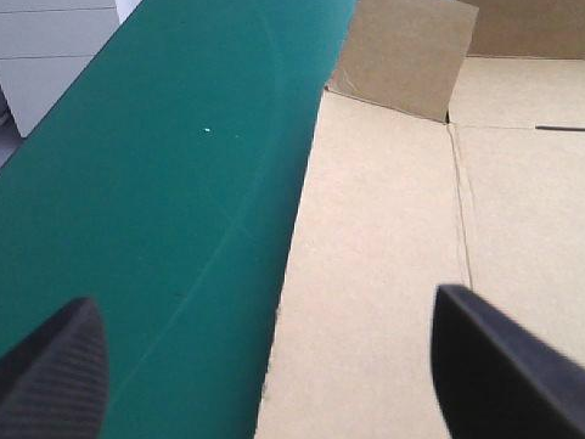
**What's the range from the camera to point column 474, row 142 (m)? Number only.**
0.448

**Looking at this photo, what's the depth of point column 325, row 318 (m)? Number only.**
0.308

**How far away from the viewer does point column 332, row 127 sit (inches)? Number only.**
16.7

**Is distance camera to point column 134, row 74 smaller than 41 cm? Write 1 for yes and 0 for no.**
0

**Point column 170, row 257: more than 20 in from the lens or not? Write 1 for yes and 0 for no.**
0

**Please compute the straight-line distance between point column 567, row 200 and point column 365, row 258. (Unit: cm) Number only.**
14.8

